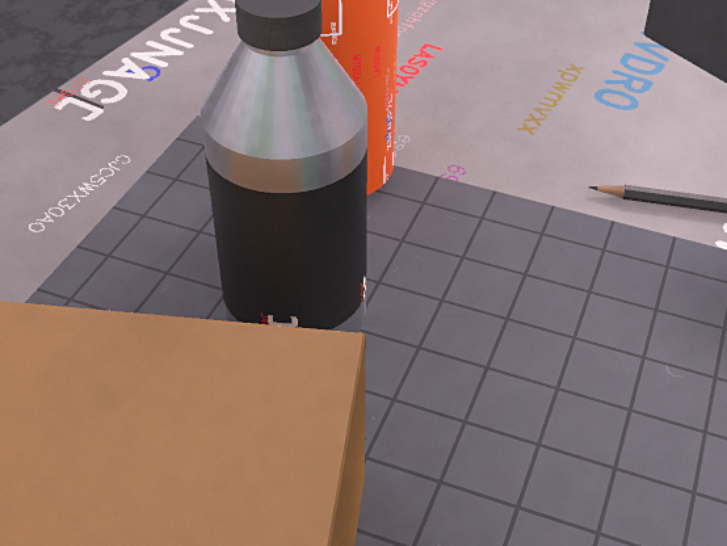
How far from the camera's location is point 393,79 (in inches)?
18.94

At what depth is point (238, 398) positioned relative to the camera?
12.60 inches

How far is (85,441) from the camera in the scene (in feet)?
1.01

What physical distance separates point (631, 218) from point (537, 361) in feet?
0.37

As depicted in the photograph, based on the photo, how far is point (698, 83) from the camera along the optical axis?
59.7 centimetres

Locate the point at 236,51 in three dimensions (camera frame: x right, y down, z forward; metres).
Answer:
(-0.045, -0.079, 0.367)

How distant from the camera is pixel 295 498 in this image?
294 mm

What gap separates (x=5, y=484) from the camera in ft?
0.98

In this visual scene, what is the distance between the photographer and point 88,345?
0.34m

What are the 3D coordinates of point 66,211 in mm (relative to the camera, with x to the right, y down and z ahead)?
(-146, -30, 510)

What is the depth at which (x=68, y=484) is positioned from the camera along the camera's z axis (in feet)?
0.98

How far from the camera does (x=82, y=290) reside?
470 millimetres

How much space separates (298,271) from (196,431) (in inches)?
4.18

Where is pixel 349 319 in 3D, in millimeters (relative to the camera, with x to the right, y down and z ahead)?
(-6, 20, 438)
